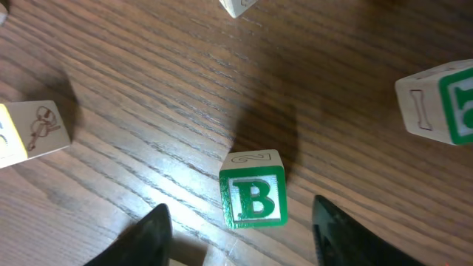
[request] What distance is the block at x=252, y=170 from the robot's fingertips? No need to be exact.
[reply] 1 in
